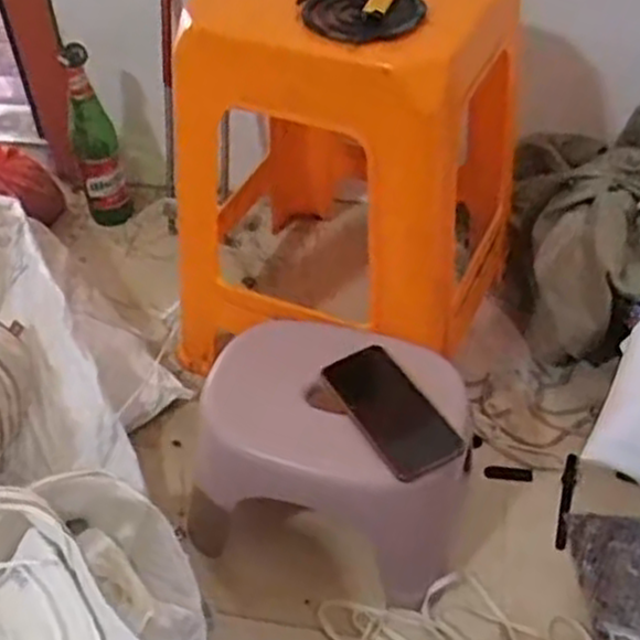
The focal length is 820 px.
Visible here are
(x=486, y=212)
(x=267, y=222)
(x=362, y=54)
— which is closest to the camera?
(x=362, y=54)

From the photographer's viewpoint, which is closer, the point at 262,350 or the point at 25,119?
the point at 262,350

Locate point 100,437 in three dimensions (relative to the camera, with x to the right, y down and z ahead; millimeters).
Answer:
(-267, 144, 982)

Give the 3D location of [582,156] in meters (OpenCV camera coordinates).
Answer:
(0.399, -0.247, 1.290)

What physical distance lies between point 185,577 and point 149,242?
761mm

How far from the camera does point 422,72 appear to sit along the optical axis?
776mm

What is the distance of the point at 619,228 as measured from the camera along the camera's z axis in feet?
3.493

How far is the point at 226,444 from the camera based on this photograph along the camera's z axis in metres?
0.812

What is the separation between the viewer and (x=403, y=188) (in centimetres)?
82.5

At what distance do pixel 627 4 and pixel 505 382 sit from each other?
60.6cm

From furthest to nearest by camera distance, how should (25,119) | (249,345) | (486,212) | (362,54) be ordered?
(25,119) → (486,212) → (249,345) → (362,54)

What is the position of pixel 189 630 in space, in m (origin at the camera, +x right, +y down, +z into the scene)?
(-0.112, 0.267, 0.683)

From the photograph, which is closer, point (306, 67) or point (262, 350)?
point (306, 67)

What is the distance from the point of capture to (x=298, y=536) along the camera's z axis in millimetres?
972

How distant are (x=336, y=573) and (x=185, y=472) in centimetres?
22.7

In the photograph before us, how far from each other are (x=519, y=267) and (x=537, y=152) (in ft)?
0.635

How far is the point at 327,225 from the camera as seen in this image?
4.486ft

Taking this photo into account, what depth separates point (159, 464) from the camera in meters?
1.023

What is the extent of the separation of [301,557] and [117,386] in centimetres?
32.2

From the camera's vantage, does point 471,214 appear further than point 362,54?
Yes

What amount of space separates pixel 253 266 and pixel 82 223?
1.021 feet

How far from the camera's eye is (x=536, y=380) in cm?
111.8

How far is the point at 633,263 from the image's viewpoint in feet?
3.460
